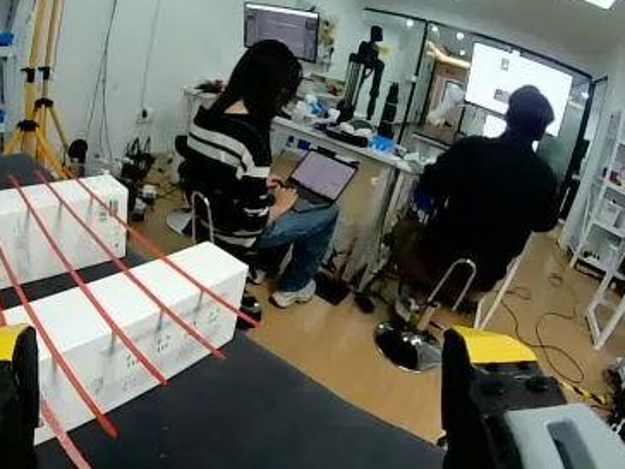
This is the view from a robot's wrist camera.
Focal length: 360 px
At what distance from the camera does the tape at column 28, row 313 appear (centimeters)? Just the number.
20.6
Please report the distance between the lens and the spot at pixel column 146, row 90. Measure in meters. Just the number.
2.596
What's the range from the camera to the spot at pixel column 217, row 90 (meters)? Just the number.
2.258
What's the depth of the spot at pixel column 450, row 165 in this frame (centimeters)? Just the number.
132.8
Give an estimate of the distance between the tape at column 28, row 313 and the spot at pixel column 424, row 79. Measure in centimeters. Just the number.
592.5
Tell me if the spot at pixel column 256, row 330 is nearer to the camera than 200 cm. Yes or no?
Yes.
